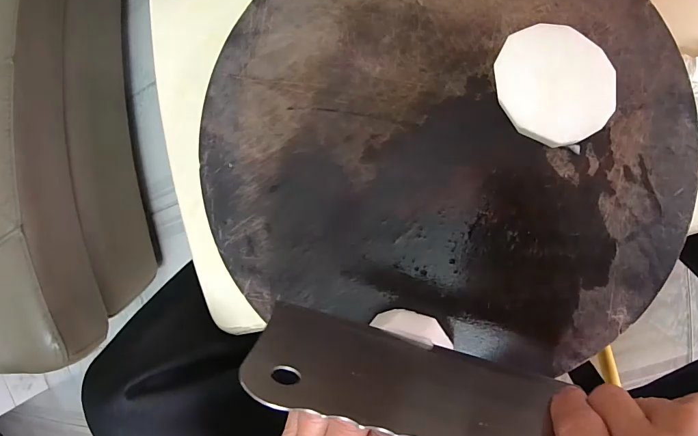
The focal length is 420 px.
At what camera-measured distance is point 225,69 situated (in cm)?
25.9

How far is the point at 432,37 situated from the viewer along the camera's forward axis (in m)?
0.218

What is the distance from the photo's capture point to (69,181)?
2.425ft

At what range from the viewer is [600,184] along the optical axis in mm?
197

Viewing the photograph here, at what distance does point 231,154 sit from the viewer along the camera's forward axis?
0.868ft

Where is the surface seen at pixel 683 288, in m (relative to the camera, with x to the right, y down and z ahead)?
(0.609, 0.123, 0.586)

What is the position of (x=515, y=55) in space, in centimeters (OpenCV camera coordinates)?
(7.4, -7.7, 17.4)

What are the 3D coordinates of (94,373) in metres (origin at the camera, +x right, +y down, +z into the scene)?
(-0.210, 0.116, 0.276)

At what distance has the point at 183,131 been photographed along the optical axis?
0.325 meters

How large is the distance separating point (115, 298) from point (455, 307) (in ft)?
2.474

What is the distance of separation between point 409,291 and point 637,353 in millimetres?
668

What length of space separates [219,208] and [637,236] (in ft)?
0.846

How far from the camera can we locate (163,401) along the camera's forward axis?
26.5 cm

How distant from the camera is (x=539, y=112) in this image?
0.572ft

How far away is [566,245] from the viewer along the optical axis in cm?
20.7
